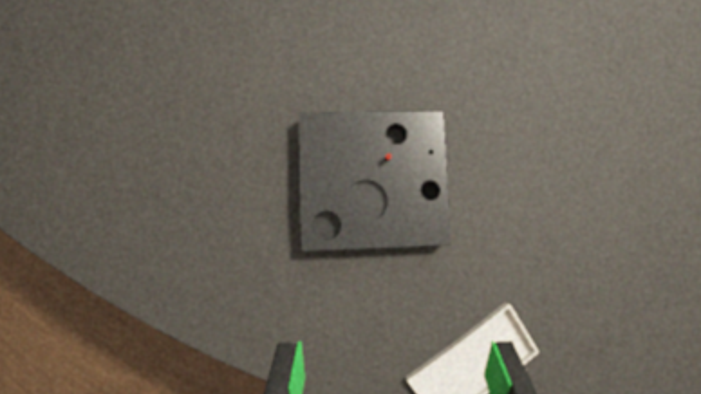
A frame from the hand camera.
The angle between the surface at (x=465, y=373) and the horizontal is 0°.
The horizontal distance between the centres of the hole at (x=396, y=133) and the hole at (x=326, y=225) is 9.2cm.
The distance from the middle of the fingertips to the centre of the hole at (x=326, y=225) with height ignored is 5.9cm.
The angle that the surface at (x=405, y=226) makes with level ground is 0°.
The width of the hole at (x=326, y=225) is 2.3cm.
